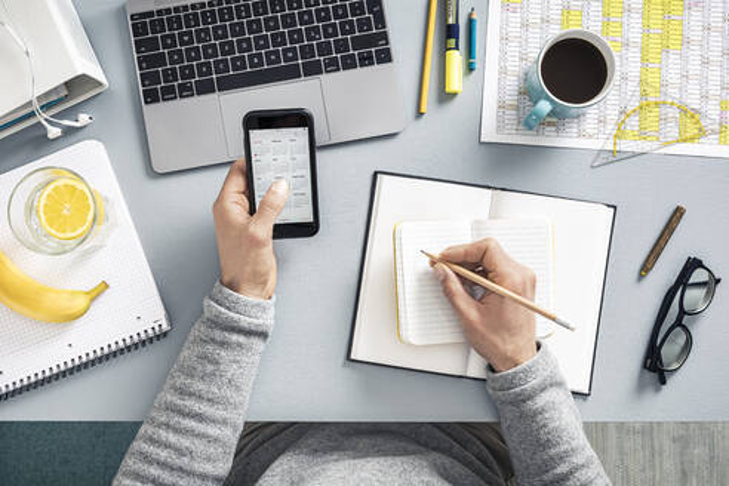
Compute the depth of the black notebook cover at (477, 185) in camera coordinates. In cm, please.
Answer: It's 73.4 cm away.
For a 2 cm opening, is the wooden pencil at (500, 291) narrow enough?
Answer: yes
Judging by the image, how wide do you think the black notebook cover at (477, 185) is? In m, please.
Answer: 0.285 m wide.
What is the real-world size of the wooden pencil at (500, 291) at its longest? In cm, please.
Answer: 18.3 cm end to end.
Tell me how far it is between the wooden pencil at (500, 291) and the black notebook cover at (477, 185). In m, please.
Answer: I'd say 0.134 m.
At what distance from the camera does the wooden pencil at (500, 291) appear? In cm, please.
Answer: Somewhere near 67.0 cm.
